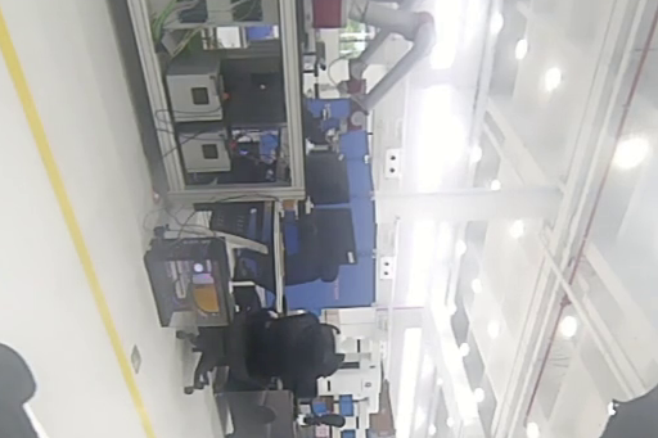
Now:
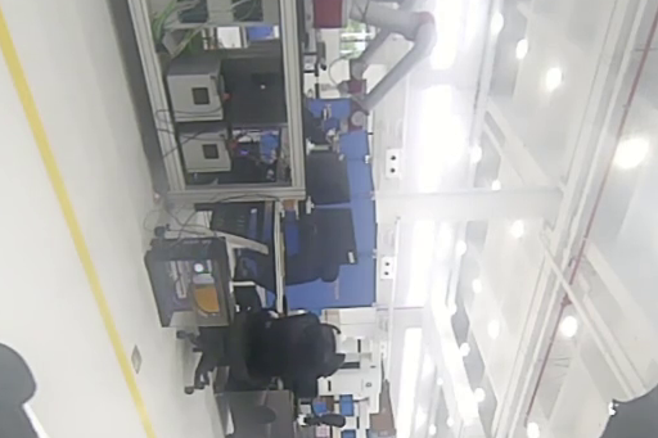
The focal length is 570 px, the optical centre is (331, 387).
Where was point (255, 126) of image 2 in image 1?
[254, 126]
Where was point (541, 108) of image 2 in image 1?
[541, 108]
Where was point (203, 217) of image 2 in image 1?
[203, 217]
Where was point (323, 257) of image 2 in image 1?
[322, 257]
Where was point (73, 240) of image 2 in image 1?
[73, 240]
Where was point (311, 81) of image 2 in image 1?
[311, 81]
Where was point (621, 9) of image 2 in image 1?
[620, 9]
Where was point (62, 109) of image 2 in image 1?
[61, 109]
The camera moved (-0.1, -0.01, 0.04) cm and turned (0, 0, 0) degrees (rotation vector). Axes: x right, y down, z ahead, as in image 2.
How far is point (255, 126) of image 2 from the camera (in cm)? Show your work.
Same point in image 1: (254, 126)
Lens distortion: small
With the camera's turn undone = (254, 126) rotated by (0, 0, 0) degrees = (254, 126)
Shift in x = 254 − 255 = -1 px, too small to triangulate
Estimated depth ≈ 346.3 cm
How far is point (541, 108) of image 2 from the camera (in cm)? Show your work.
Same point in image 1: (541, 108)
Lens distortion: small
With the camera's turn undone = (541, 108) rotated by (0, 0, 0) degrees = (541, 108)
Shift in x = 541 − 541 = 0 px, too small to triangulate
Estimated depth ≈ 687.6 cm
